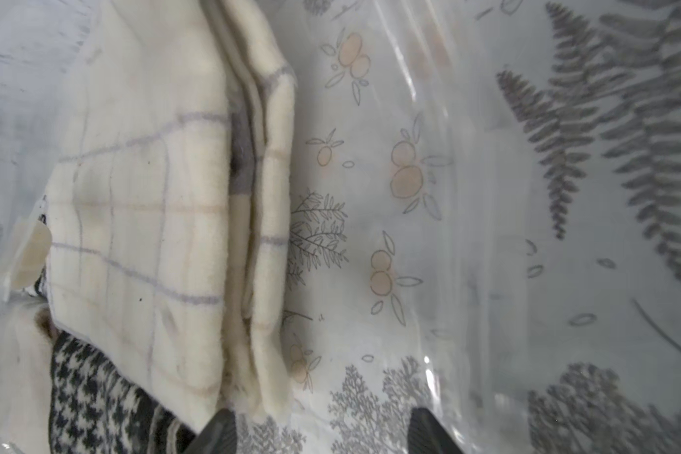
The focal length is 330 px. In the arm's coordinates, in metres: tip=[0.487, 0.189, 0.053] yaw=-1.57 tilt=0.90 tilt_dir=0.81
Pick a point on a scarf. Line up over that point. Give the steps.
Scarf: pixel (160, 199)
Going straight down, the gripper lands at: (392, 393)
Error right in the image ≈ -0.081 m
Error up in the image ≈ 0.070 m
Image right, in the arm's axes = (cos(yaw), sin(yaw)) = (cos(-1.57), sin(-1.57)) = (0.001, -1.000)
Image up, in the arm's axes = (-sin(yaw), cos(yaw)) = (1.000, 0.001)
Move = error right · image right + error up · image up = -0.081 · (0.001, -1.000) + 0.070 · (1.000, 0.001) = (0.070, 0.081) m
Target = tip + move = (0.487, 0.189) + (0.070, 0.081) = (0.557, 0.270) m
Length of the move = √(0.070² + 0.081²) = 0.107 m
Already lined up (within 0.02 m)? 0.107 ≥ 0.02, so no
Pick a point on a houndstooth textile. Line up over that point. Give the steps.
Houndstooth textile: pixel (88, 428)
Going straight down, the gripper lands at: (392, 393)
Error right in the image ≈ -0.231 m
Error up in the image ≈ -0.065 m
Image right, in the arm's axes = (cos(yaw), sin(yaw)) = (cos(-1.57), sin(-1.57)) = (0.001, -1.000)
Image up, in the arm's axes = (-sin(yaw), cos(yaw)) = (1.000, 0.001)
Move = error right · image right + error up · image up = -0.231 · (0.001, -1.000) + (-0.065) · (1.000, 0.001) = (-0.065, 0.231) m
Target = tip + move = (0.487, 0.189) + (-0.065, 0.231) = (0.422, 0.420) m
Length of the move = √((-0.065)² + 0.231²) = 0.240 m
Already lined up (within 0.02 m)? 0.240 ≥ 0.02, so no
